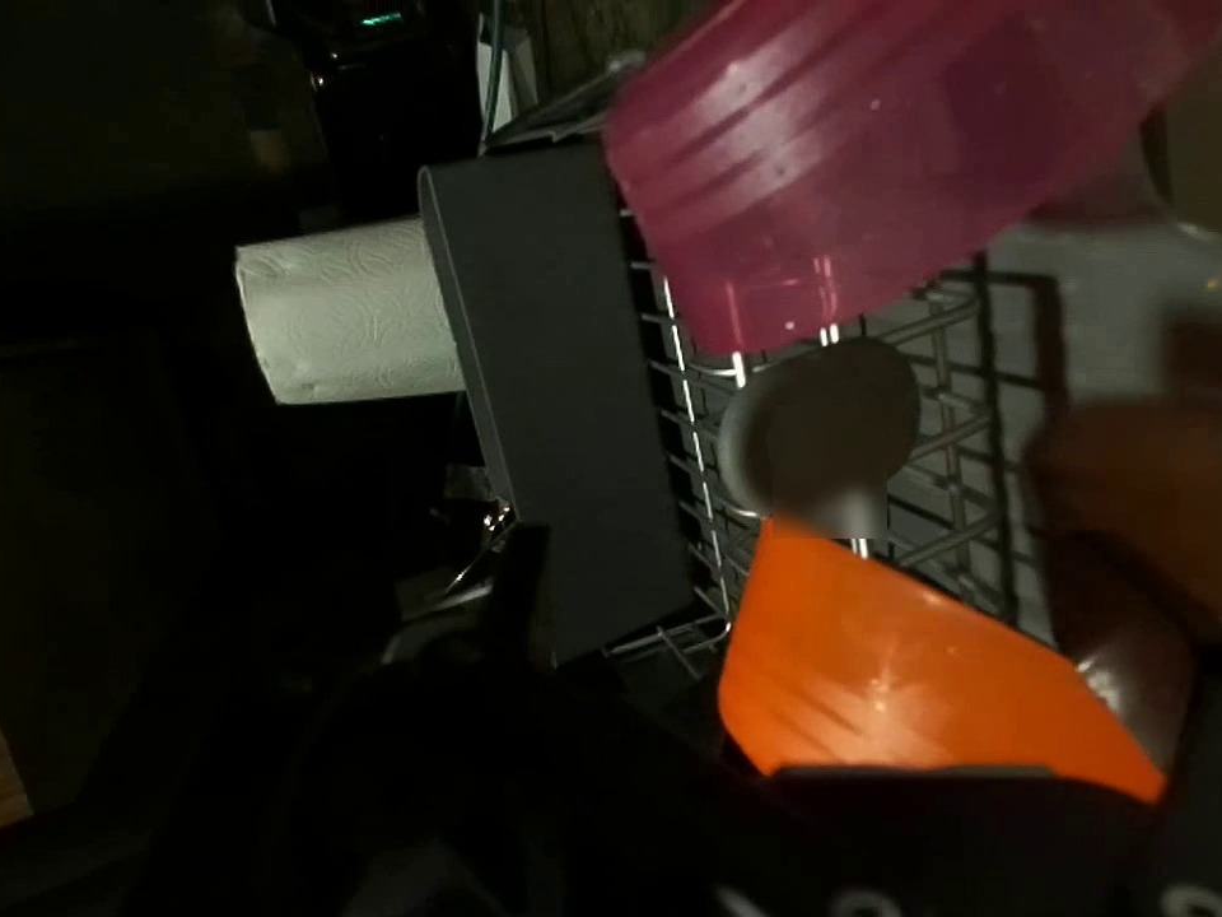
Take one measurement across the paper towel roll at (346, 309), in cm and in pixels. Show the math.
Physical size ≈ 13.1 cm
Edge pixels: (333, 232), (361, 399)
Apparent size = √((361 - 333)² + (399 - 232)²) = 169 px
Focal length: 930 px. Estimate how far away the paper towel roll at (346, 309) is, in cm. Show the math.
Depth = focal length · physical size / apparent size = 930 · 13.1 / 169 = 72.1 cm
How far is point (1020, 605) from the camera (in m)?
0.318
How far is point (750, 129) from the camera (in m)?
0.150
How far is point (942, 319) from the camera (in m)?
0.302
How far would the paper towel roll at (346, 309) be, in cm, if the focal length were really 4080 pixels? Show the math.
Depth = focal length · physical size / apparent size = 4080 · 13.1 / 169 = 316.3 cm
